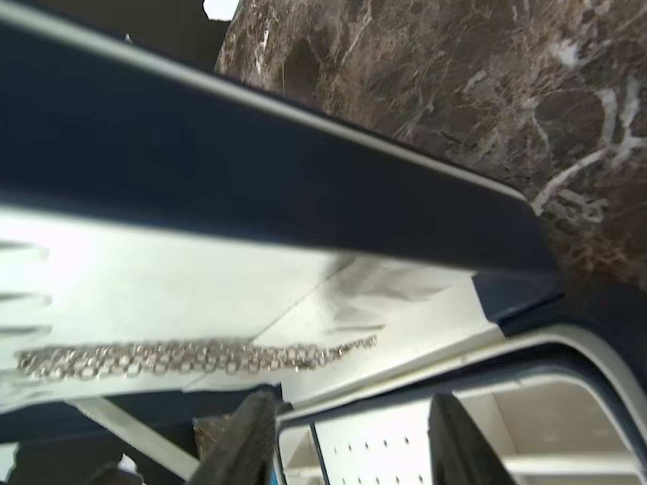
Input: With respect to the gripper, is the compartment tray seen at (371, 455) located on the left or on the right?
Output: right
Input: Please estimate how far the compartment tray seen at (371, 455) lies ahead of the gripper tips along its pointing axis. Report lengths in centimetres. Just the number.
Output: 4.3
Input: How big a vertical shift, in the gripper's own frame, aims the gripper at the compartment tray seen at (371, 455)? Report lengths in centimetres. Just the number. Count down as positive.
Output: +9.4
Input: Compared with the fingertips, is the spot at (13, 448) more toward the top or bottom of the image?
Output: bottom
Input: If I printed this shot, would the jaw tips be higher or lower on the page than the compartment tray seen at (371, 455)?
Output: higher
